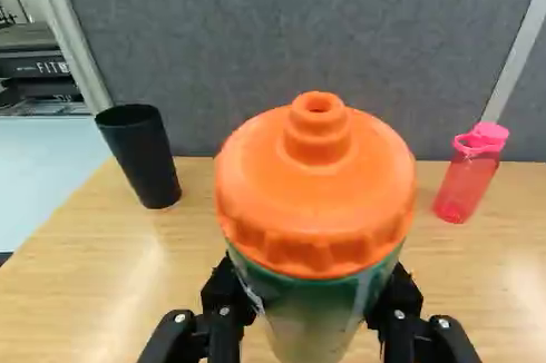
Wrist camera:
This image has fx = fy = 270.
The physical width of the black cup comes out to 3.1 inches.
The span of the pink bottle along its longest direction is 6.7 inches.
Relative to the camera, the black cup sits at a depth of 14.6 inches.
